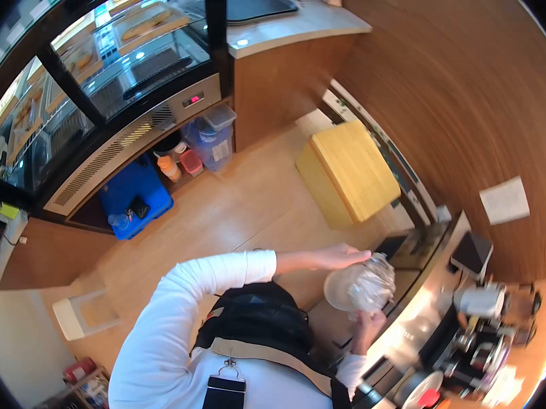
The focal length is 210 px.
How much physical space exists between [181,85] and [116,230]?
2.899 ft

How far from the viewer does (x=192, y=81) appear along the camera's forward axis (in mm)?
550

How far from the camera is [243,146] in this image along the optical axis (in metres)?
1.194

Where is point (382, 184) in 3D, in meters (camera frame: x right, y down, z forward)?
(0.627, -0.113, 1.083)

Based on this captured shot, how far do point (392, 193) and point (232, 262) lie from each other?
3.548 feet

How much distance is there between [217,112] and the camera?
2.697 ft

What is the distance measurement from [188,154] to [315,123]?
37.61 inches

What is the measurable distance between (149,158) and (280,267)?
103.8 cm

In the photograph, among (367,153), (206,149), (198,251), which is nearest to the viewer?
(206,149)

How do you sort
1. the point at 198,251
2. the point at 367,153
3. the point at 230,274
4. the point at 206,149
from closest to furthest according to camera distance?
1. the point at 230,274
2. the point at 206,149
3. the point at 367,153
4. the point at 198,251

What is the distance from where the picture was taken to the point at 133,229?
0.977 m

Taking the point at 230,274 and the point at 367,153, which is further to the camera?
the point at 367,153

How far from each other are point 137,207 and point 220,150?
1.886 ft

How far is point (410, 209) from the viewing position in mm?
1264

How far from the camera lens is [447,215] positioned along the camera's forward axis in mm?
947

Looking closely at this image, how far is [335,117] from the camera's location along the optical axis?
135.5 centimetres

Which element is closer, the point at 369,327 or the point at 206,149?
the point at 369,327

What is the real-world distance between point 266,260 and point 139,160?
41.31 inches

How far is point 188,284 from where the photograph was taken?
29.1 cm

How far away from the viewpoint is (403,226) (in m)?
1.460

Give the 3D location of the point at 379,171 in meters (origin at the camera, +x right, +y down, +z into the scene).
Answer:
(0.616, -0.191, 1.090)

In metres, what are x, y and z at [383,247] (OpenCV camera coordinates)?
(1.073, 0.420, 1.814)
